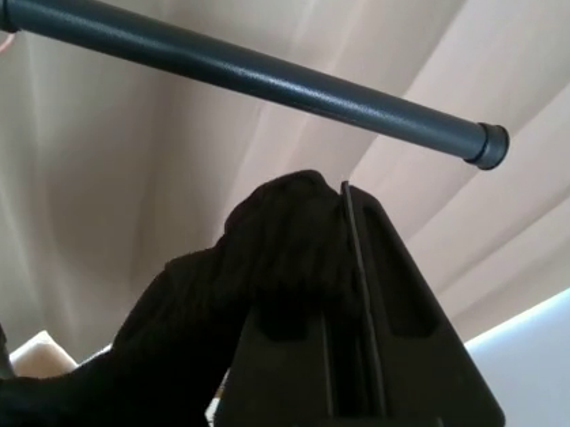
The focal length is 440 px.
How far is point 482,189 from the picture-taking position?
671mm

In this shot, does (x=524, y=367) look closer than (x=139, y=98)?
No

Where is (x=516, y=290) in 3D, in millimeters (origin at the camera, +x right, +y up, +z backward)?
(518, -173, -972)

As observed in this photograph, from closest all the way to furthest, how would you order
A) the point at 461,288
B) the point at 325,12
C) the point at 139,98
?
the point at 325,12 → the point at 139,98 → the point at 461,288

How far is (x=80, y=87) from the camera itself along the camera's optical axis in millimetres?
534

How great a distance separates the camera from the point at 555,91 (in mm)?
523

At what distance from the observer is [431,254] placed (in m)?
0.828

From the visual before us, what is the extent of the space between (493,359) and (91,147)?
1.064 metres

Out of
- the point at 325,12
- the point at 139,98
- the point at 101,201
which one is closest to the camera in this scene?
the point at 325,12

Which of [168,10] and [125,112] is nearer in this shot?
[168,10]

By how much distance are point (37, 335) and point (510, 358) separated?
1240 mm

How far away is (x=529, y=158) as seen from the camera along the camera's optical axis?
0.617m

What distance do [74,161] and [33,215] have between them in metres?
0.160

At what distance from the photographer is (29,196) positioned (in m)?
0.682

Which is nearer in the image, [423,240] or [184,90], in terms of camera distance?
[184,90]

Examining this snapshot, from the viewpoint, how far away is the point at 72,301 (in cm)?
93.4

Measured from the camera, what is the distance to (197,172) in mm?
652

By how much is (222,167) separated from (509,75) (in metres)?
0.384

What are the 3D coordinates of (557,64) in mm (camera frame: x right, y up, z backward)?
(309, 169, -493)

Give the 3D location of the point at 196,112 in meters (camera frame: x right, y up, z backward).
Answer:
(-0.111, 0.128, -0.569)

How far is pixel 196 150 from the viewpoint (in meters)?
0.621

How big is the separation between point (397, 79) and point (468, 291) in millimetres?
634

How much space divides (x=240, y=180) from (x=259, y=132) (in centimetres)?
9.6
